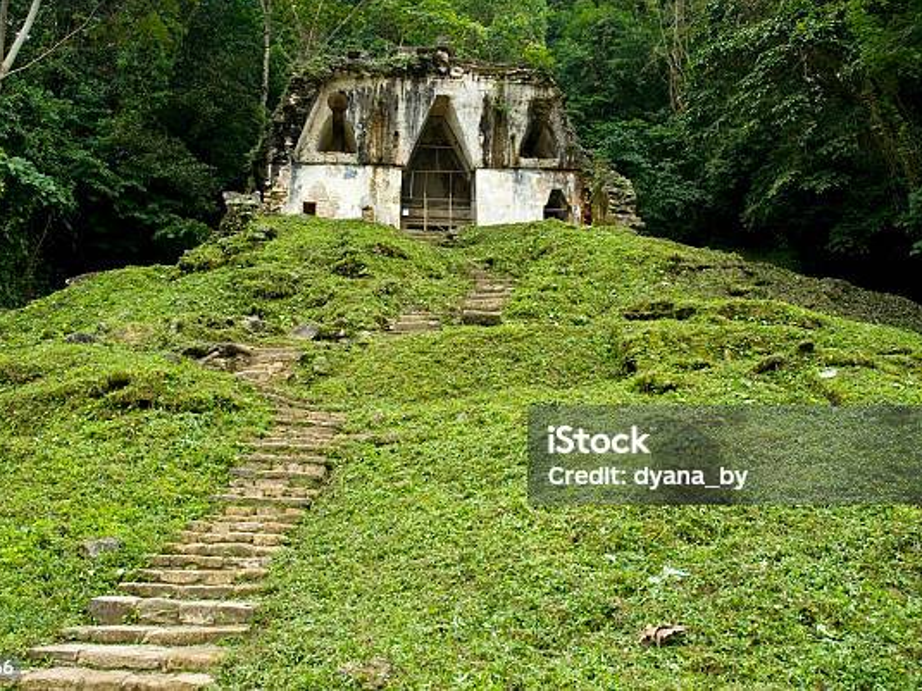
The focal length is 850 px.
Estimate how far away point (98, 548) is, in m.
7.016
